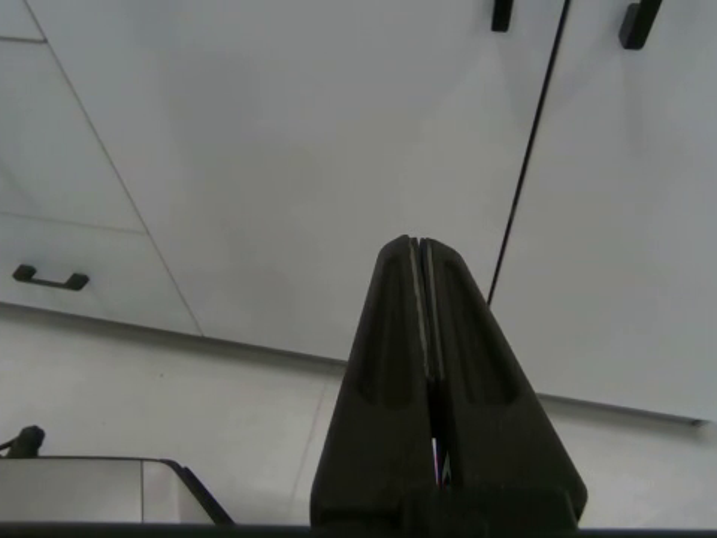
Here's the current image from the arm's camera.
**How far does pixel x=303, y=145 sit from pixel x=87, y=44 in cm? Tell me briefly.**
That's roughly 18.8 centimetres.

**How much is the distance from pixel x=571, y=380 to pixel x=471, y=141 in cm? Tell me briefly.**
39.3 centimetres

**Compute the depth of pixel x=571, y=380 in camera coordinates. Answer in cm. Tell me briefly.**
Looks like 64.0 centimetres.

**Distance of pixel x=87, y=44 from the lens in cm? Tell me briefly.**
Pixel x=87, y=44 sits about 40.2 centimetres away.

